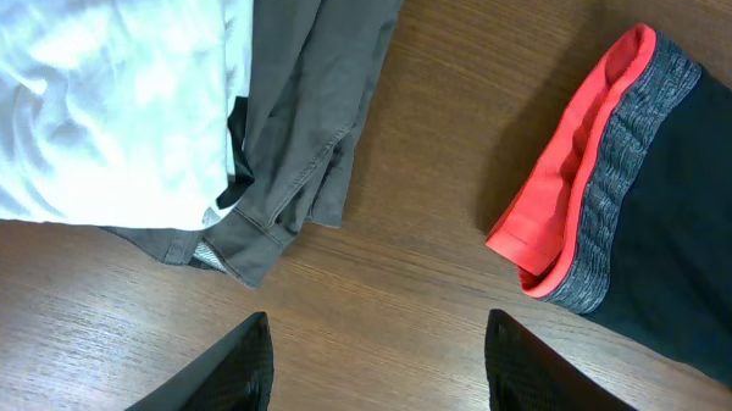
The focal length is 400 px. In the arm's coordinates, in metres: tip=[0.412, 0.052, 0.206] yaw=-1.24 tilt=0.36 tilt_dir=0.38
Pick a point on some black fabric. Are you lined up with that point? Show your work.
Black fabric: pixel (686, 303)
Going straight down, the gripper lands at: (385, 209)
Error right in the picture: about 0.218 m
Error up in the picture: about -0.063 m
Picture right, in the arm's axes = (cos(yaw), sin(yaw)) = (cos(-1.24), sin(-1.24)) = (0.325, -0.946)
Picture up, in the arm's axes = (-sin(yaw), cos(yaw)) = (0.946, 0.325)
Move = error right * picture right + error up * picture up = 0.218 * (0.325, -0.946) + (-0.063) * (0.946, 0.325) = (0.011, -0.227) m
New position = tip + move = (0.412, 0.052) + (0.011, -0.227) = (0.423, -0.175) m
Length of the move = sqrt(0.011^2 + (-0.227)^2) = 0.227 m
Lined up (within 0.02 m)? 0.227 >= 0.02, so no
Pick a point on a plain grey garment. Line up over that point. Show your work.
Plain grey garment: pixel (325, 12)
Going straight down, the gripper lands at: (385, 209)
Error right in the picture: about -0.040 m
Error up in the picture: about 0.131 m
Picture right, in the arm's axes = (cos(yaw), sin(yaw)) = (cos(-1.24), sin(-1.24)) = (0.325, -0.946)
Picture up, in the arm's axes = (-sin(yaw), cos(yaw)) = (0.946, 0.325)
Move = error right * picture right + error up * picture up = -0.040 * (0.325, -0.946) + 0.131 * (0.946, 0.325) = (0.111, 0.080) m
New position = tip + move = (0.412, 0.052) + (0.111, 0.080) = (0.523, 0.132) m
Length of the move = sqrt(0.111^2 + 0.080^2) = 0.137 m
Lined up before the move (within 0.02 m)? 0.137 >= 0.02, so no
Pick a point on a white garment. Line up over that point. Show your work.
White garment: pixel (121, 44)
Going straight down, the gripper lands at: (385, 209)
Error right in the picture: about -0.140 m
Error up in the picture: about 0.099 m
Picture right, in the arm's axes = (cos(yaw), sin(yaw)) = (cos(-1.24), sin(-1.24)) = (0.325, -0.946)
Picture up, in the arm's axes = (-sin(yaw), cos(yaw)) = (0.946, 0.325)
Move = error right * picture right + error up * picture up = -0.140 * (0.325, -0.946) + 0.099 * (0.946, 0.325) = (0.048, 0.165) m
New position = tip + move = (0.412, 0.052) + (0.048, 0.165) = (0.460, 0.217) m
Length of the move = sqrt(0.048^2 + 0.165^2) = 0.172 m
Lined up before the move (within 0.02 m)? 0.172 >= 0.02, so no
